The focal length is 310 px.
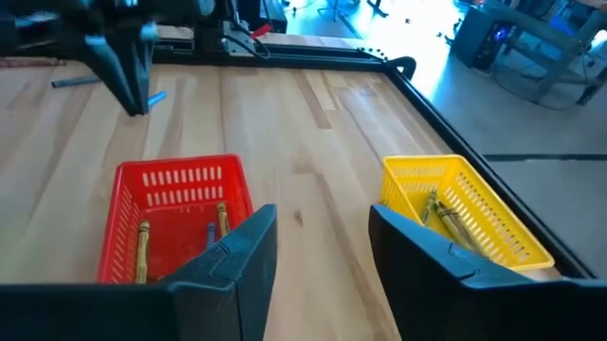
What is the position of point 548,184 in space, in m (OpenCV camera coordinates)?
(1.492, 0.083, 1.845)

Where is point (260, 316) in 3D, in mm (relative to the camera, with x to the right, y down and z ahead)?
(-11, 37, 79)

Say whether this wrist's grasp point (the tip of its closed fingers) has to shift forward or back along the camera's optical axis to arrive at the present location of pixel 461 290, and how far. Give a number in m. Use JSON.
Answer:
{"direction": "back", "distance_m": 0.051}

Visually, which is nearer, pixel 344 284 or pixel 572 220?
pixel 344 284

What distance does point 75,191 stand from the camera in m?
0.322

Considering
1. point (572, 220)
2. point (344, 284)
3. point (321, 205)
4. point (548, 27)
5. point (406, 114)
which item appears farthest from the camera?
point (548, 27)

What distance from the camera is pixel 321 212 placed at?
1.151 feet

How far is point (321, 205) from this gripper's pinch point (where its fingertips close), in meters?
0.252

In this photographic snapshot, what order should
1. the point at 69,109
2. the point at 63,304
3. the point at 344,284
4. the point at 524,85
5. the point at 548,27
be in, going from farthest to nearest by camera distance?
the point at 524,85
the point at 548,27
the point at 69,109
the point at 344,284
the point at 63,304

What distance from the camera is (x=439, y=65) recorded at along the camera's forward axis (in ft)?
9.979

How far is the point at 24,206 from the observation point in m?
0.301

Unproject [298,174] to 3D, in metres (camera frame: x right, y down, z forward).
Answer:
(-0.004, 0.005, 0.392)

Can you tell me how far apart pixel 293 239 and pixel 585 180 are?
7.925 ft

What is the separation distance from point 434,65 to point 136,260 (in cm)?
330.2

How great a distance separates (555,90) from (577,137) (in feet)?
3.038

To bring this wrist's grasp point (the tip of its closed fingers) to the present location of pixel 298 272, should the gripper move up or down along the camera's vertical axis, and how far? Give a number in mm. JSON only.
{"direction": "down", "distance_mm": 78}

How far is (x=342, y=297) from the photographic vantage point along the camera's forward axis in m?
0.281

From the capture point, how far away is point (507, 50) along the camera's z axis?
3.304 meters

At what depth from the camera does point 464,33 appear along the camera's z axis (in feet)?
10.553

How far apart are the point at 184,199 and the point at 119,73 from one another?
0.437ft

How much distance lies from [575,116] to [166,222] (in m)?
3.438

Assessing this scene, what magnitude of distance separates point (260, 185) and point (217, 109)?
0.171m

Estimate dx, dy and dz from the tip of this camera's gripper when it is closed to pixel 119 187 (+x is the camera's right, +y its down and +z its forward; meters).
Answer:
(-0.168, -0.004, 0.155)

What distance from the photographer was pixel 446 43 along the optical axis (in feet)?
11.796

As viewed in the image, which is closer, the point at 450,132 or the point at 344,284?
the point at 344,284

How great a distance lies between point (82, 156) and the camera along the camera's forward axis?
0.360m

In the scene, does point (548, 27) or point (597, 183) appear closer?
point (597, 183)
